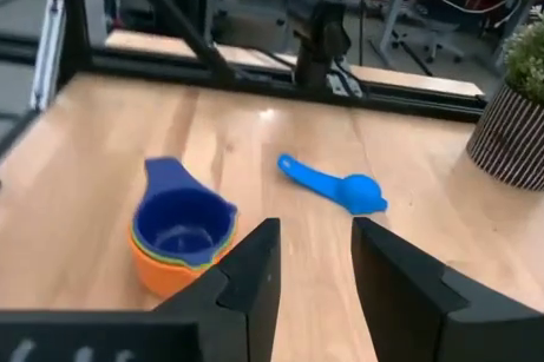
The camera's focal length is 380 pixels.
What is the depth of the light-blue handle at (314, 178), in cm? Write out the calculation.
Actual size ≈ 7.8 cm
Edges: (278, 160), (338, 191)
Apparent size = sqrt((338 - 278)^2 + (191 - 160)^2) = 68 px
Depth = focal length * actual size / apparent size = 380 * 7.8 / 68 = 43.6 cm
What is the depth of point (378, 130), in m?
0.578
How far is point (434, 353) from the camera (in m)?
0.060
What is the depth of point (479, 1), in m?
3.343
